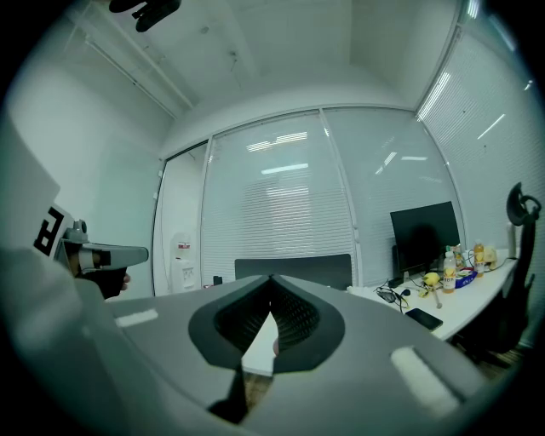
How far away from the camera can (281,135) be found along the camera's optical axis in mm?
1072

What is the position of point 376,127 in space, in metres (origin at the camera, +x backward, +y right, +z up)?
(-0.856, 0.964, 0.783)

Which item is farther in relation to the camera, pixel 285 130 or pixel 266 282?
pixel 285 130

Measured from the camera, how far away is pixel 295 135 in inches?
40.79

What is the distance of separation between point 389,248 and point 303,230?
0.618 meters

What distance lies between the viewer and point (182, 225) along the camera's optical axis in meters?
1.684

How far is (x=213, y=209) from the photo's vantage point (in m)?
1.071

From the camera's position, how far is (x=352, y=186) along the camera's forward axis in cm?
82.2

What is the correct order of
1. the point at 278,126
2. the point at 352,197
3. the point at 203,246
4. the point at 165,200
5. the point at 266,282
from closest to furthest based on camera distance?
1. the point at 266,282
2. the point at 352,197
3. the point at 203,246
4. the point at 278,126
5. the point at 165,200

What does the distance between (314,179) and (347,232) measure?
0.440m

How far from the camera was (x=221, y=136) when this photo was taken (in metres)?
1.277

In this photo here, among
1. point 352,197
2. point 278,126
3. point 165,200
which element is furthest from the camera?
point 165,200

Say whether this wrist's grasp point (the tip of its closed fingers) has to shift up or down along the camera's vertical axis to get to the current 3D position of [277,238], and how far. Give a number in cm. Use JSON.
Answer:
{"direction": "down", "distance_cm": 13.2}

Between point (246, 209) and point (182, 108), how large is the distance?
7.672 feet

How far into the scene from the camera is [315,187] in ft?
2.924

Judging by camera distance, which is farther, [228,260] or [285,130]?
[285,130]

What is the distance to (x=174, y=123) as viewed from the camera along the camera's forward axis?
1.649 m

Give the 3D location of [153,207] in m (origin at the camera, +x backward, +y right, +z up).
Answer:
(-1.330, -1.552, 0.063)

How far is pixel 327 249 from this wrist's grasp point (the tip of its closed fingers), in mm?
791

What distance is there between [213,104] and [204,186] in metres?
1.391

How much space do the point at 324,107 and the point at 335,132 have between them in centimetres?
34.1

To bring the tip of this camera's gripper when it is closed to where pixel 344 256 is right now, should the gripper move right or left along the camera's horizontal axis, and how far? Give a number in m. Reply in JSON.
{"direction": "right", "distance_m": 0.454}

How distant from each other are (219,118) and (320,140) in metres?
1.246

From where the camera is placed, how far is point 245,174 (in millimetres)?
1065

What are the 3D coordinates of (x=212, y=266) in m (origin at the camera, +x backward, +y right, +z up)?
(-0.954, -0.491, -0.451)

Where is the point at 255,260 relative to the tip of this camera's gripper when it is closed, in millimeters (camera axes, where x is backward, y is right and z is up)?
(-743, -111, -278)

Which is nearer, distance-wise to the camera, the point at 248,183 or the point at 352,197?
the point at 352,197
